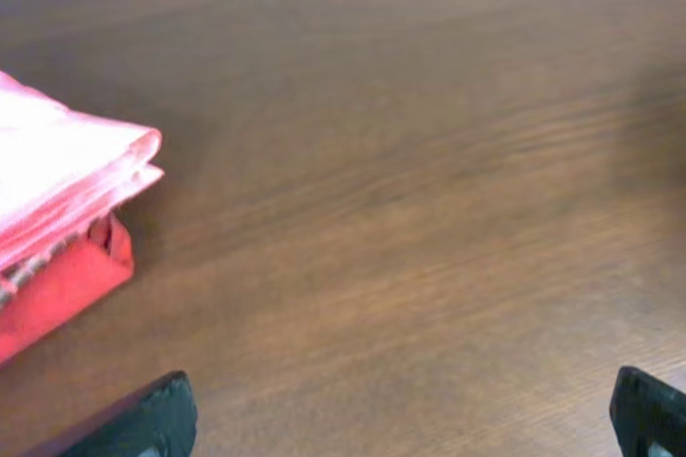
Query: sideways move needed to align with the pink fabric at 64,158?
A. 20 centimetres right
B. 20 centimetres left
Result: B
Query: Compute the distance along the gripper's forward axis from the finger tips to the pink fabric at 64,158.
A. 153 centimetres
B. 74 centimetres
C. 36 centimetres
D. 17 centimetres
Result: D
